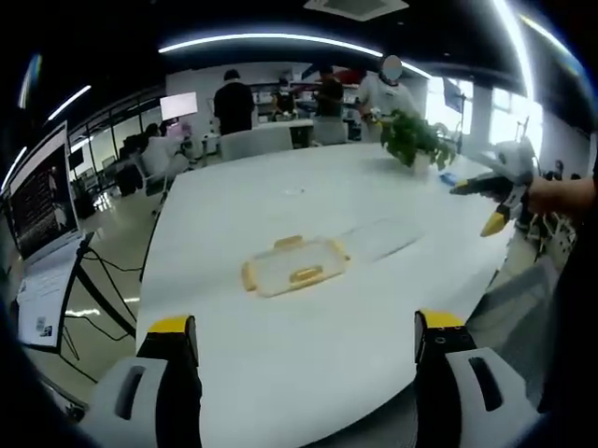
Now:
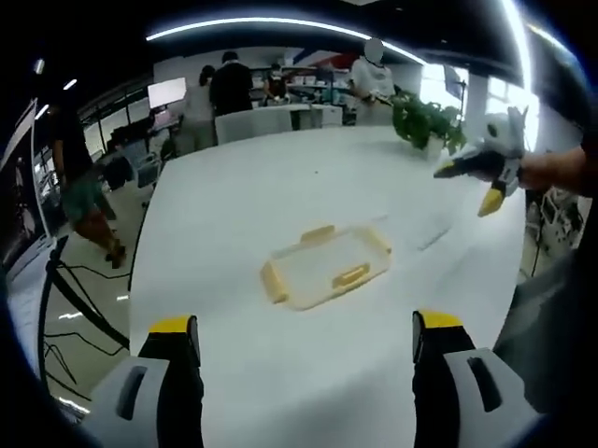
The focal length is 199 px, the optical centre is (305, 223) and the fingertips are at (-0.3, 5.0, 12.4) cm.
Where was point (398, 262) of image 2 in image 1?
[355, 267]
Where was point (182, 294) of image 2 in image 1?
[181, 283]
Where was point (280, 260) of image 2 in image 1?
[257, 261]
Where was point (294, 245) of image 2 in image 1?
[270, 249]
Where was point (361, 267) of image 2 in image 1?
[313, 268]
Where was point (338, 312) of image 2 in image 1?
[294, 301]
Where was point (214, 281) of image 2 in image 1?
[206, 274]
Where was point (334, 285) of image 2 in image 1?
[291, 280]
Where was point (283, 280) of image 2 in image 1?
[255, 275]
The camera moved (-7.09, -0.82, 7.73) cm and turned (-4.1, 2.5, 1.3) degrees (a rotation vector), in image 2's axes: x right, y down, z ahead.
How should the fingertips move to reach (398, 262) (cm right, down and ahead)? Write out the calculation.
Same point in image 1: (355, 267)
Lens distortion: too large to triangulate
Depth ≈ 29.2 cm
Right of the camera ≈ 15.1 cm
Down from the camera ≈ 6.3 cm
From the fingertips = (right, down, depth) - fingertips = (15.1, 6.3, 29.2) - (-0.3, 5.0, 12.4) = (15.4, 1.3, 16.8) cm
Between the fingers? no
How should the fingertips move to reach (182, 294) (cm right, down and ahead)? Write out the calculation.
Same point in image 1: (181, 283)
Lens distortion: noticeable, but triangulation still works here
With the camera's turn undone = (181, 283) rotated by (4.1, -2.5, -1.3) degrees = (172, 272)
Shift in y = 272 - 294 = -22 px
Pixels from centre = 272 - 223 = 49 px
Depth = (focal length * move down - pixels from centre * move ahead) / shift = (199 * (-0.82) - 49 * 7.73) / (-22) = (-163.18 - 378.77) / (-22) = -541.95 / (-22) = 24.6 cm
Right of the camera ≈ -18.6 cm
Down from the camera ≈ 10.7 cm
From the fingertips = (right, down, depth) - fingertips = (-18.6, 10.7, 24.6) - (-0.3, 5.0, 12.4) = (-18.3, 5.7, 12.2) cm
Between the fingers? no
